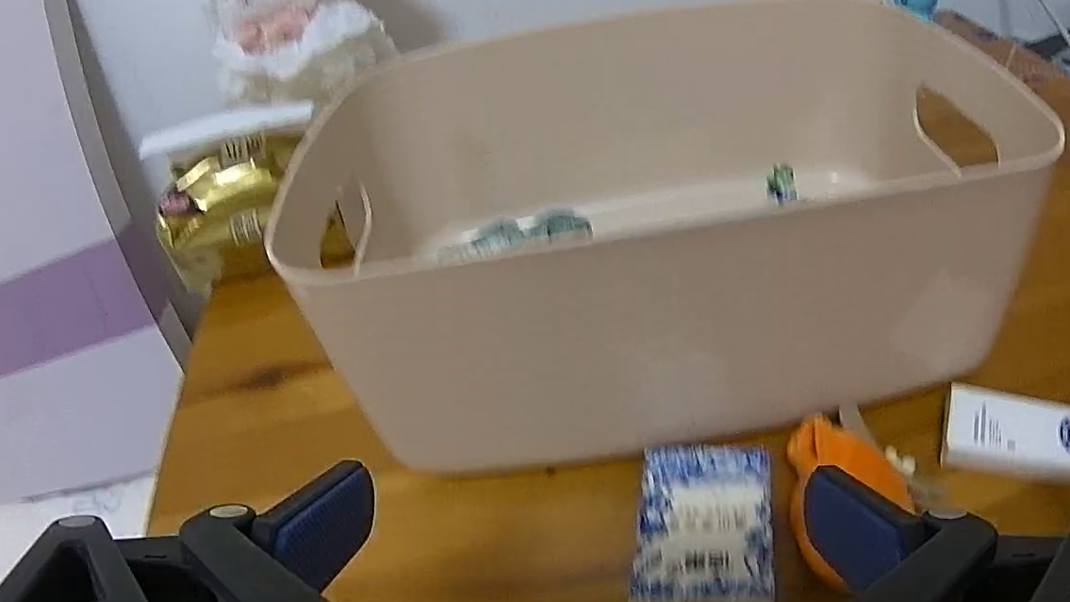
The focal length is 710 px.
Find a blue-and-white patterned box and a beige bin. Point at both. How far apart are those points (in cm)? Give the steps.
Blue-and-white patterned box: at (702, 561), depth ≈ 22.0 cm
Beige bin: at (713, 310), depth ≈ 22.1 cm
Gap across the image ≈ 8.3 cm
Depth gap = 22.1 − 22.0 = 0.1 cm
Distance = √(gap across the image² + depth gap²) = √(8.3² + 0.1²) = 8.3 cm
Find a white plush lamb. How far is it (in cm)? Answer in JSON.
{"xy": [294, 38], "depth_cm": 45.0}
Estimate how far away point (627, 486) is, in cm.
27.6
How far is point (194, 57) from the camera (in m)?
0.539
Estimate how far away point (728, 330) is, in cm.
23.0
